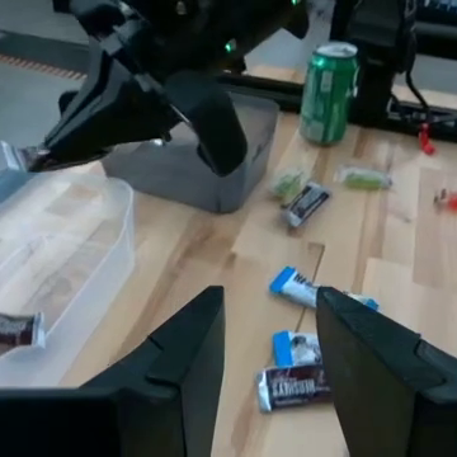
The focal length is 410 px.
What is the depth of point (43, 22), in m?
3.721
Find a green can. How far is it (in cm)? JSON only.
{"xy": [330, 81], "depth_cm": 50.7}
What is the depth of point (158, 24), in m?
0.241
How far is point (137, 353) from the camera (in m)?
0.068
